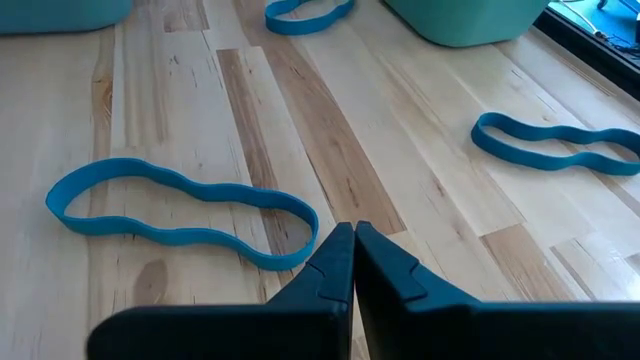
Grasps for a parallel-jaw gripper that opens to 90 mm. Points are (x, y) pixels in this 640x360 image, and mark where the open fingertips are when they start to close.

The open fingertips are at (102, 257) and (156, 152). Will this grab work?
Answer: Yes

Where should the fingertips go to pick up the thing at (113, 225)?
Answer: [[98, 255], [171, 161]]

